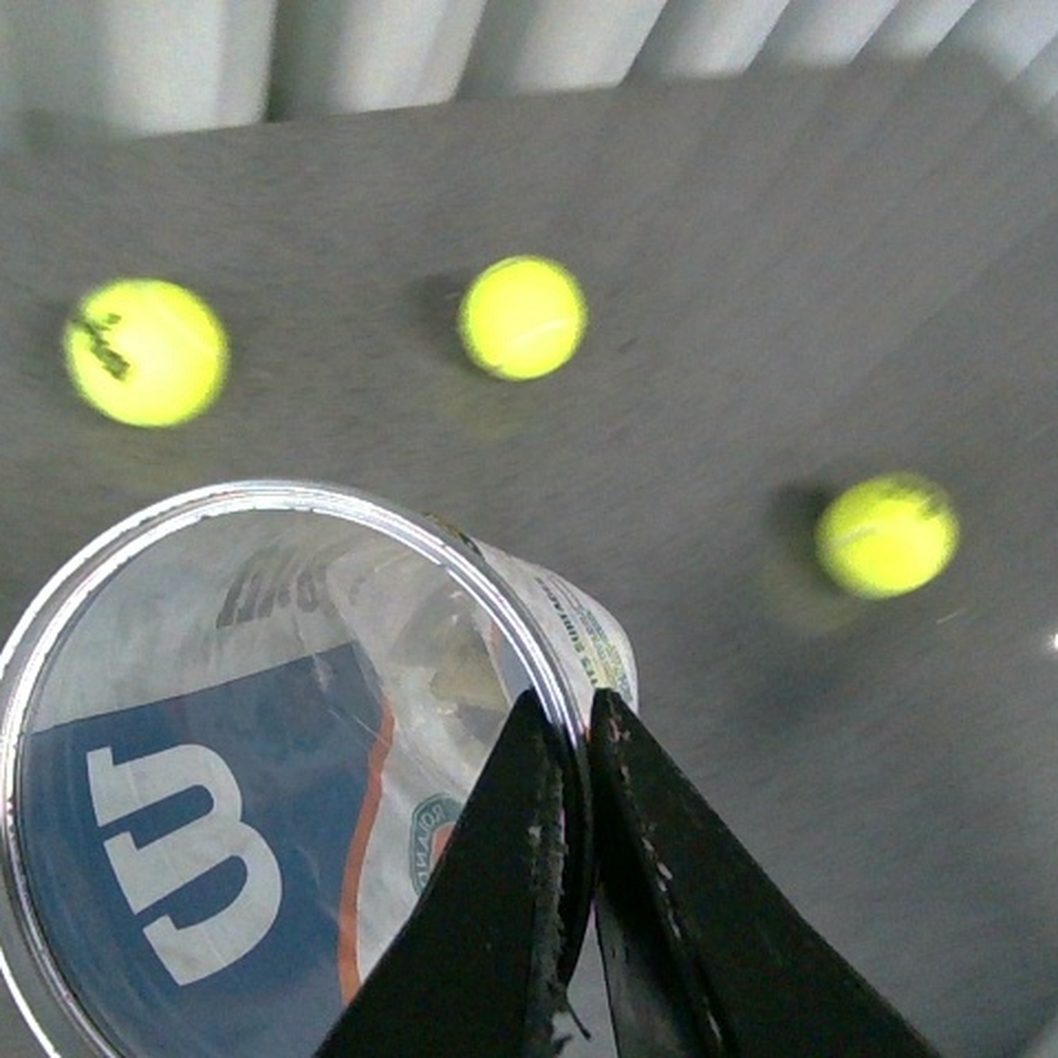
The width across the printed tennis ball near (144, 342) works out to 7cm.
